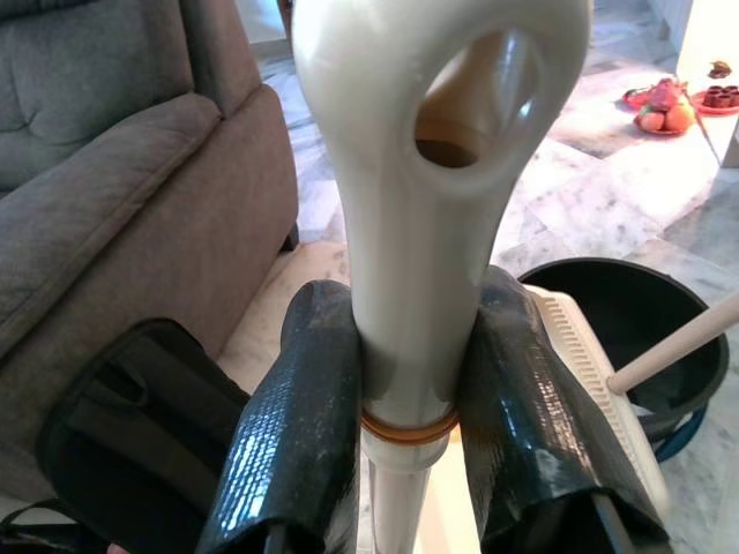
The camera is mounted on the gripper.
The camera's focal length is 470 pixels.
In terms of depth, which comes first from the camera: the broom at pixel (423, 209) or the spot at (44, 88)? Format: JSON
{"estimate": "broom at pixel (423, 209)"}
Please compute the straight-line distance between the broom at pixel (423, 209) and the spot at (150, 64). (in cm) Format: JSON
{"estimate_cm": 97.9}
Please estimate how far the spot at (44, 88) lies from the spot at (710, 269). (in cm) Format: JSON
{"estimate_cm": 141.2}
I'm wondering how far the spot at (405, 111) is from the spot at (691, 130). (in cm) Format: JSON
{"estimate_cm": 172.4}
Estimate the camera's range to the spot at (407, 65). (in cm) Format: JSON
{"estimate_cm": 7.6}
So how far is the spot at (682, 480) from the spot at (407, 65), in cm? Format: JSON
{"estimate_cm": 89.2}
